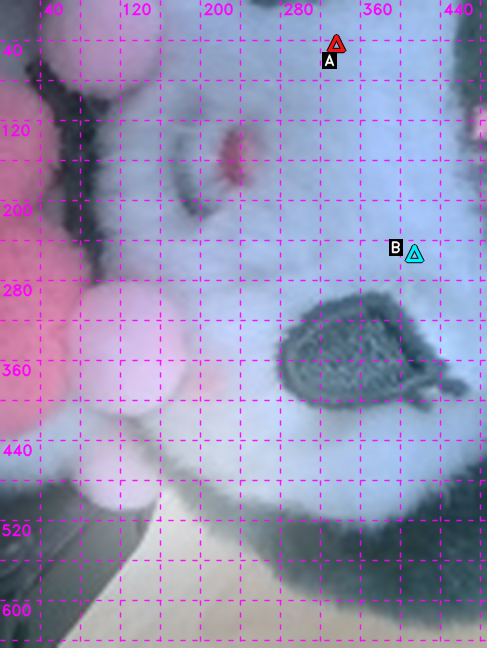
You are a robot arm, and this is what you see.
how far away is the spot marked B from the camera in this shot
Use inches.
The depth is 2.8 inches.
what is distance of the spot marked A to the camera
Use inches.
I'd estimate 2.7 inches.
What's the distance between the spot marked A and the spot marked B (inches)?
Around 0.7 inches, point to point.
